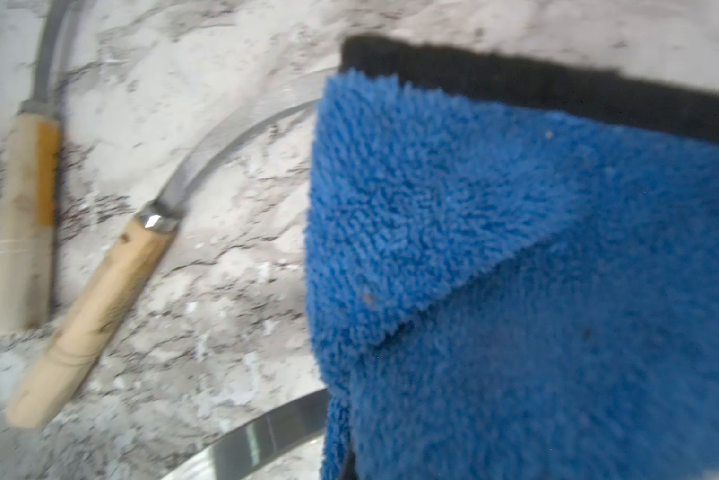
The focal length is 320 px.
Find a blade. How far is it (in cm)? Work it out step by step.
Pixel: (292, 96)
Edge pixels: (158, 204), (316, 71)
Size in pixels = √((316 - 158)² + (204 - 71)²) = 207 px
Physical size ≈ 10.9 cm
Depth = focal length × physical size / size in pixels = 320 × 10.9 / 207 = 16.9 cm
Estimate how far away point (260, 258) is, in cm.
16.4
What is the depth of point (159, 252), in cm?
17.4
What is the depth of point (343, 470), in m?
0.065
